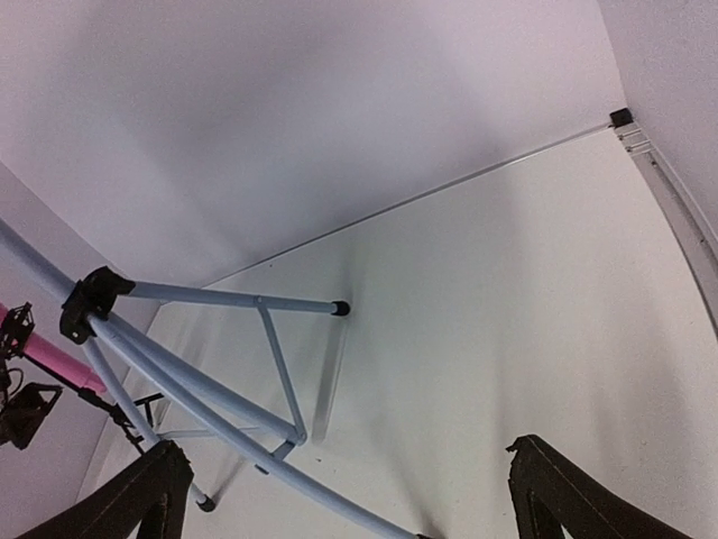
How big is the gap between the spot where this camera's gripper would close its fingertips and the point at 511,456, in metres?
0.236

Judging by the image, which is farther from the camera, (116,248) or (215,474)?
(116,248)

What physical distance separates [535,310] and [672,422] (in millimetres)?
168

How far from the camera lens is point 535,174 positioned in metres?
0.449

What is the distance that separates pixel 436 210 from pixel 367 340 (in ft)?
0.688

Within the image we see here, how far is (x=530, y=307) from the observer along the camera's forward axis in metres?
0.344

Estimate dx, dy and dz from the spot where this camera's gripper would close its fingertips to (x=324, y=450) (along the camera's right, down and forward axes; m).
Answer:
(-0.027, 0.140, 0.286)

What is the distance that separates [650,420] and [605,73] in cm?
42.6

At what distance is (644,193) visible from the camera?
1.069 ft

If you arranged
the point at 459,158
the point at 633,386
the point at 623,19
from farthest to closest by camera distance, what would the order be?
the point at 459,158 → the point at 623,19 → the point at 633,386

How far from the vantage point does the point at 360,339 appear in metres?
0.458

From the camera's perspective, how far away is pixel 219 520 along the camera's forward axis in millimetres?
390

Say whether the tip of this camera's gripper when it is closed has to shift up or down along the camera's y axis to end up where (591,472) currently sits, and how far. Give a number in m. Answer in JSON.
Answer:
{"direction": "down", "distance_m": 0.096}

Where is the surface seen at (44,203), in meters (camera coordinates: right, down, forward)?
(-0.793, -0.171, 0.769)

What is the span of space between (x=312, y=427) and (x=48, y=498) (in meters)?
0.745

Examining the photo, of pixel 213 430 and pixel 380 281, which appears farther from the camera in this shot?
pixel 380 281

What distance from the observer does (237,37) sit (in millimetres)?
444

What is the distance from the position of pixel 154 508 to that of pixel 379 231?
20.60 inches

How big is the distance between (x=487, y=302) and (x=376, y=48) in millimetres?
338

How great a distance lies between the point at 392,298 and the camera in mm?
471

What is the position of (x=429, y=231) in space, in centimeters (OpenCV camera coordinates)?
(10.4, -5.1, 50.7)

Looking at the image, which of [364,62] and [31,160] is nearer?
[364,62]

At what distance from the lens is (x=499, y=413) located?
0.973 ft

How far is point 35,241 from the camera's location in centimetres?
73.6

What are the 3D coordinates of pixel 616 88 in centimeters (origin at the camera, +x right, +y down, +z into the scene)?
(35.9, -24.7, 39.7)

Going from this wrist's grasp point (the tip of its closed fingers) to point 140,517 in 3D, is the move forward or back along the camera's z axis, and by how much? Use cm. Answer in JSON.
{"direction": "back", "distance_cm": 2.6}

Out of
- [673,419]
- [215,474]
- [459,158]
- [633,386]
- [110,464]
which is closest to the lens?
[673,419]
